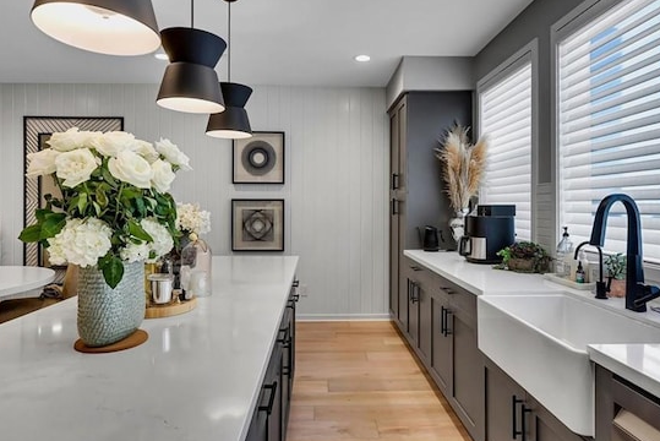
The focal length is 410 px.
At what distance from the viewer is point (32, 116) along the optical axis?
14.9 ft

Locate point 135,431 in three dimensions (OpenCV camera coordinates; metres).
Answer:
(-0.32, 0.35, 0.68)

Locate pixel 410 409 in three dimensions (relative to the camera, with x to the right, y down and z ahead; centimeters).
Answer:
(51, 120, 261)

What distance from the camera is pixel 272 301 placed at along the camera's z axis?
1.65 m

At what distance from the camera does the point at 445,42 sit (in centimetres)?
335

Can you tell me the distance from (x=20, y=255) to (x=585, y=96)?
5.45 m

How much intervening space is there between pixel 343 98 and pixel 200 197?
1954 mm

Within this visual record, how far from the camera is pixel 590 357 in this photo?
113 cm

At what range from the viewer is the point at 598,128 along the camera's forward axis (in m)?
2.13

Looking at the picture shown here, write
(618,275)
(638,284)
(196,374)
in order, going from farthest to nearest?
(618,275), (638,284), (196,374)

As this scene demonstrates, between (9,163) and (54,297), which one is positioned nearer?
(54,297)

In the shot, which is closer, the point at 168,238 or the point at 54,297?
the point at 168,238

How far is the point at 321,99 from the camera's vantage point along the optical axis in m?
4.60

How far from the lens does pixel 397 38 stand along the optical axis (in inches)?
129

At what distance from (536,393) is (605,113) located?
4.94 ft

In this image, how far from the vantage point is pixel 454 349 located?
2.42m

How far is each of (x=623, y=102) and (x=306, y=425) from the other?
93.5 inches

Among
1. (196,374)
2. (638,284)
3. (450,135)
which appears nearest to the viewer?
(196,374)

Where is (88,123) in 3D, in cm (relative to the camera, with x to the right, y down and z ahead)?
(-266, -108, 453)

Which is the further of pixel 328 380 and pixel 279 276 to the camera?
pixel 328 380

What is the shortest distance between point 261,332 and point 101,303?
442 millimetres

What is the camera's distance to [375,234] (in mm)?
4661

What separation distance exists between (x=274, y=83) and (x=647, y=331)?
4.01 meters
